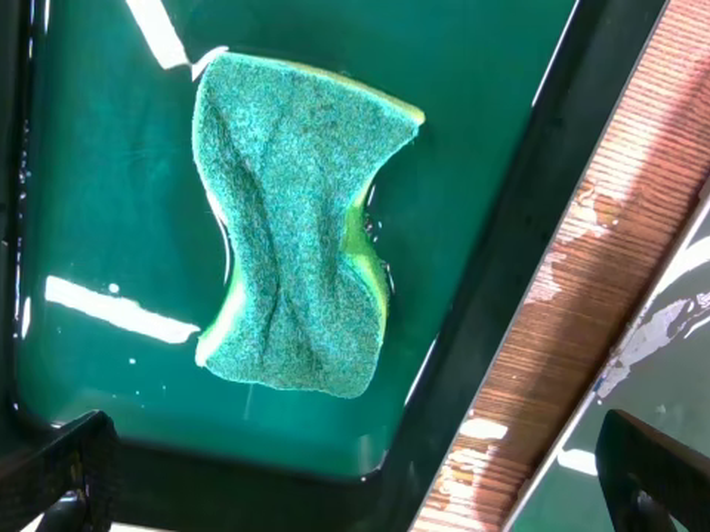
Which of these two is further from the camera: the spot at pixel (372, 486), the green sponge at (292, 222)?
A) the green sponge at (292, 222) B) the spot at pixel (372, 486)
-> B)
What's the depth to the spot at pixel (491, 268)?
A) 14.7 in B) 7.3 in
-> B)
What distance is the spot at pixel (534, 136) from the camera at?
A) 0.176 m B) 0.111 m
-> A)
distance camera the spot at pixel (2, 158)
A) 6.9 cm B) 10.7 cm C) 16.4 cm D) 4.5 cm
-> C)
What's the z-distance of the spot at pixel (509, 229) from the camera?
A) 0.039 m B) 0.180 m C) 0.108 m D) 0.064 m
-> B)
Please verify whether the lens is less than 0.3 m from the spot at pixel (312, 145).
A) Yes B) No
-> A)
